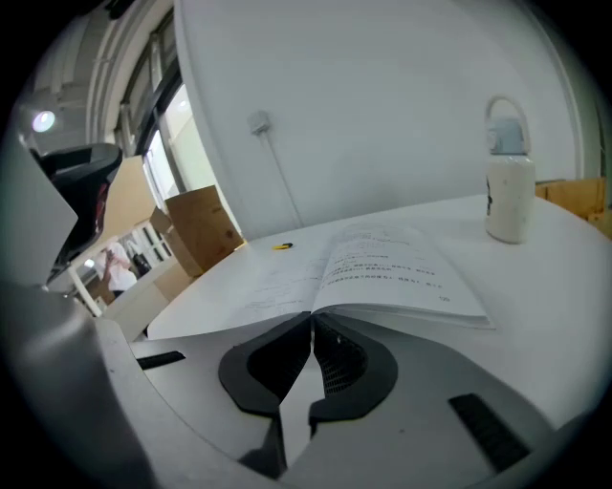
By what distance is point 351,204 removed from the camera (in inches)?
21.58

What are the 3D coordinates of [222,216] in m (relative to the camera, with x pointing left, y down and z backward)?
(0.534, -0.165, -0.780)

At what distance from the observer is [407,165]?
41.3cm

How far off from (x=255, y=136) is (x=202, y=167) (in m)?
0.887

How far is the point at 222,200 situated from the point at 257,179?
35.6cm

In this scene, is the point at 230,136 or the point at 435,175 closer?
the point at 435,175

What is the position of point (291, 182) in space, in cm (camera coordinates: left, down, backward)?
(8.6, -25.7, -58.0)

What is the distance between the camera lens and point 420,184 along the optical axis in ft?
1.397

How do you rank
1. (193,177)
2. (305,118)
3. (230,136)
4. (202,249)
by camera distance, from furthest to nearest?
(193,177) → (202,249) → (230,136) → (305,118)

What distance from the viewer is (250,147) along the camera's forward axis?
54.6 centimetres

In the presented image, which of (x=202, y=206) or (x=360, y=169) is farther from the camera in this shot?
(x=202, y=206)

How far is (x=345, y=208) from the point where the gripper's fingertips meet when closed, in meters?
0.517

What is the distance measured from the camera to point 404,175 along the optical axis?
432 mm

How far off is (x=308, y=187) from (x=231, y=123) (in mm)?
487

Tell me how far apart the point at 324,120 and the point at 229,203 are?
0.599m

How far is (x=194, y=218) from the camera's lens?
2.029 ft

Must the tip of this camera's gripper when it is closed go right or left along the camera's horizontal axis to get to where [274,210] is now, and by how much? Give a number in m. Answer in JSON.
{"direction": "left", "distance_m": 0.167}

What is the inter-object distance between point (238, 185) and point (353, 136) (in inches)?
22.31

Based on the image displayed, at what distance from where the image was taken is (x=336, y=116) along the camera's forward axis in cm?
40.3

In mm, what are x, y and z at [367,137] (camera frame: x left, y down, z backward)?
(-192, -366, -410)

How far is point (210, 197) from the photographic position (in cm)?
71.4

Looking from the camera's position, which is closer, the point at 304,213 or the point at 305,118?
the point at 305,118

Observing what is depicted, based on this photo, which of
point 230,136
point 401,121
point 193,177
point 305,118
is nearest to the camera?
point 401,121

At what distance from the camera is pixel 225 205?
812mm

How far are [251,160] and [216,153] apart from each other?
0.731 feet

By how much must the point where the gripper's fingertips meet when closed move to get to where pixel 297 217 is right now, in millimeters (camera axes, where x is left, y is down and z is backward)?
(55, -174, -543)
